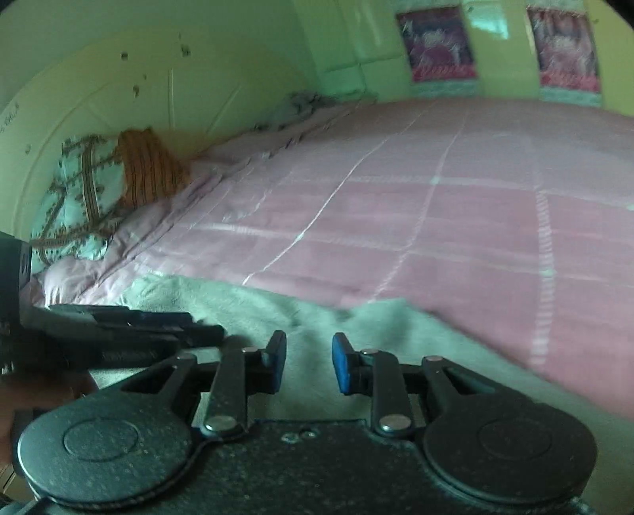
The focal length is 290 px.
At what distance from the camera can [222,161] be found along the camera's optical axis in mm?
764

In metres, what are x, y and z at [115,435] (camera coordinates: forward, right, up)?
(0.044, -0.041, -0.034)

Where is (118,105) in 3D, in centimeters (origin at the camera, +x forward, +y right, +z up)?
(73.5, -66.7, 56.8)

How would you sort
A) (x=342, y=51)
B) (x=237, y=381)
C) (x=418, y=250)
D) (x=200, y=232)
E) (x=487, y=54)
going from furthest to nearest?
(x=342, y=51) → (x=487, y=54) → (x=200, y=232) → (x=418, y=250) → (x=237, y=381)

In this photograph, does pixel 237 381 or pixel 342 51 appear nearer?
pixel 237 381

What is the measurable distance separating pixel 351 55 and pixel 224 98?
0.959 meters

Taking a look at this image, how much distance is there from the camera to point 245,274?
35.5 centimetres

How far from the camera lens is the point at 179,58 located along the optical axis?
2.860ft

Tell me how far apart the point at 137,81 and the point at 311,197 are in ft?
2.940

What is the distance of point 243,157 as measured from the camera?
0.764 meters

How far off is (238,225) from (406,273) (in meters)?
0.305

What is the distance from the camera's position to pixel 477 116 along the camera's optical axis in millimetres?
598

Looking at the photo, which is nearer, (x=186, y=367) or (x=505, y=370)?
(x=186, y=367)

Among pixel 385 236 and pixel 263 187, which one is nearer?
pixel 385 236

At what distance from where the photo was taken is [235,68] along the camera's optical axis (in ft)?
3.666

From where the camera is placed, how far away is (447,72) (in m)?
1.293

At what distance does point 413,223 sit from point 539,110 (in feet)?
2.339

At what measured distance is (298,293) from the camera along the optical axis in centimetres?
29.8

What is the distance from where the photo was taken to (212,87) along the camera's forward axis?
1.037 meters

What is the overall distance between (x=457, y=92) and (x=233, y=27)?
128.2 centimetres

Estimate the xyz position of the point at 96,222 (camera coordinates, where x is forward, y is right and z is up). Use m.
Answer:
(0.594, -0.546, 0.122)

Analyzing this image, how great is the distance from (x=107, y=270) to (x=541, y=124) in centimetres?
105.6

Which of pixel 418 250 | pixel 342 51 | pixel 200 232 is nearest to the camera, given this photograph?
pixel 418 250
